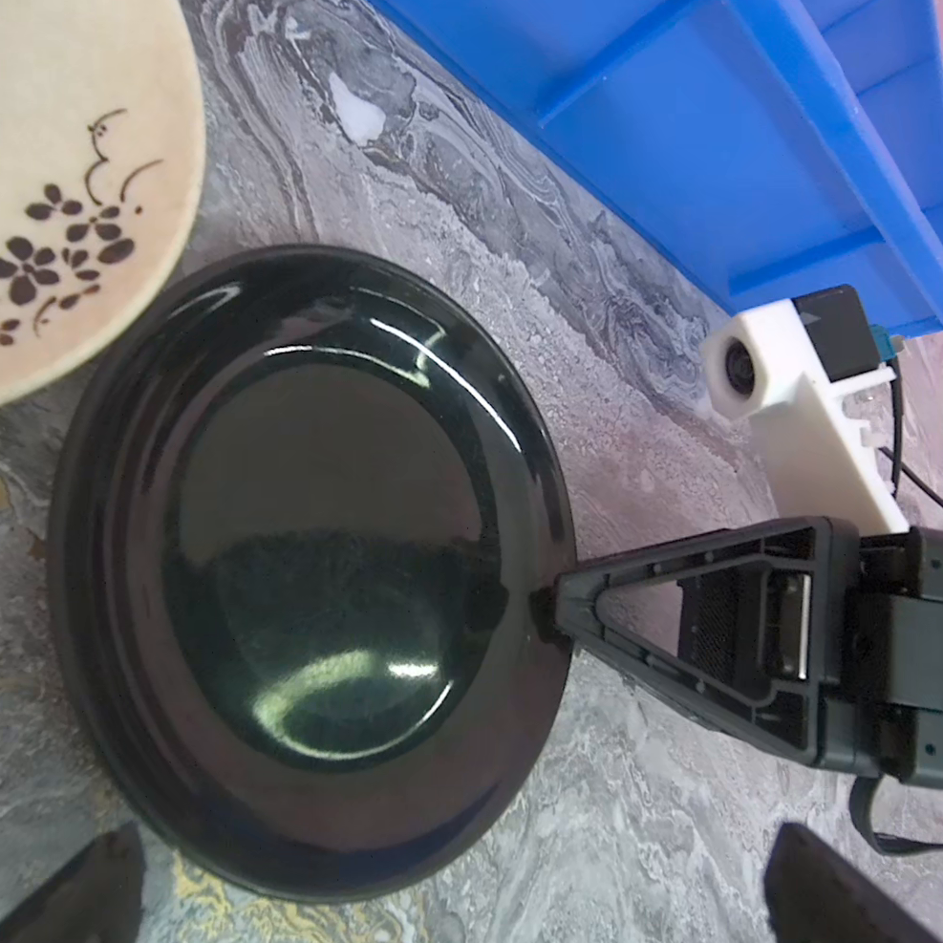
Right now, the dark flower sprig at (25,273) is 13 cm from the gripper tips.
